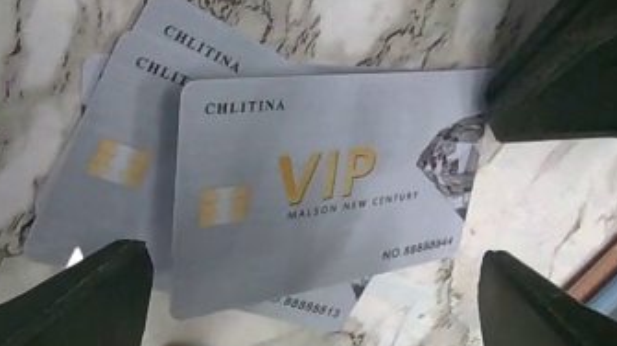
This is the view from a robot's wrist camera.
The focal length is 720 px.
In which direction and by how much should the end effector translate sideways to align with the silvery-grey credit card at (323, 179)? Use a full sentence.
Answer: Lining my fingers up with the silvery-grey credit card at (323, 179) takes a sideways move of 0.1 in to the right.
Is the gripper going to be short of the silvery-grey credit card at (323, 179) even after moving 2 in in the direction it points?
Answer: no
